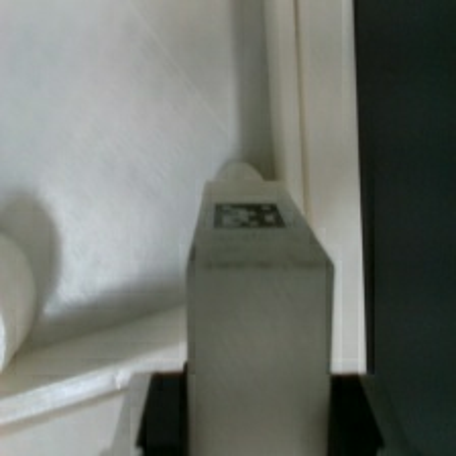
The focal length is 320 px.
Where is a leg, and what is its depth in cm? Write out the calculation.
Location: (251, 286)
Edge pixels: (188, 309), (330, 309)
Apparent span = 330 - 188 = 142 px
Physical span: about 2.9 cm
Depth = focal length * physical span / apparent span = 320 * 2.9 / 142 = 6.5 cm
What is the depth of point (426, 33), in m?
0.151
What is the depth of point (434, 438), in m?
0.181
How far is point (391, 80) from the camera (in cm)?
15.3
